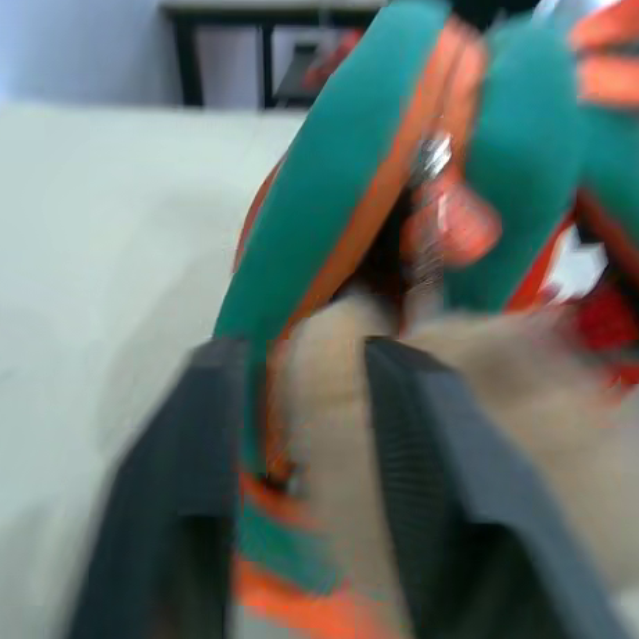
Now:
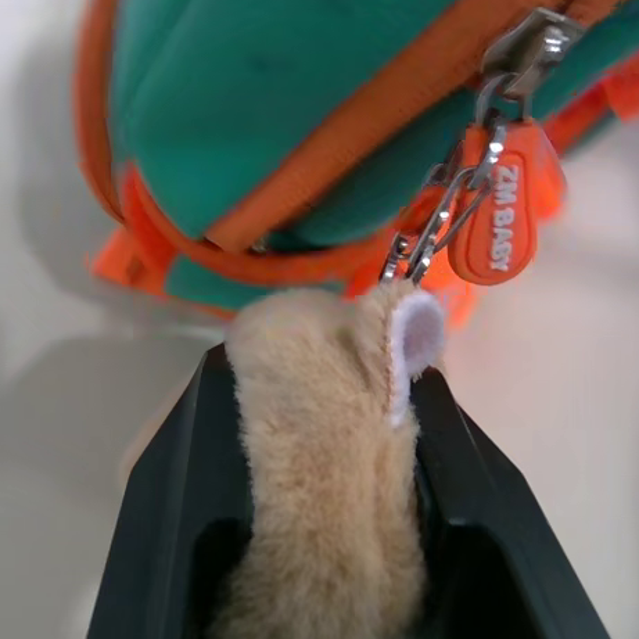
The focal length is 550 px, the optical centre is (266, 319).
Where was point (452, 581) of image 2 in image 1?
on the gripper
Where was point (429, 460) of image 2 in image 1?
on the gripper
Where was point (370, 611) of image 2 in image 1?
out of view
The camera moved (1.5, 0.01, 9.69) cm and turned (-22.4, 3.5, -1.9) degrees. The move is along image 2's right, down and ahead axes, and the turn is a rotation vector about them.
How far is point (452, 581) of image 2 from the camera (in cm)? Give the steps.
Match in image 1: it moves with the camera, so can't triangulate
Depth by eye ≈ 6.0 cm
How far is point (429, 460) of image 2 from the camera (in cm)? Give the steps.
Match in image 1: it moves with the camera, so can't triangulate
Depth by eye ≈ 6.2 cm
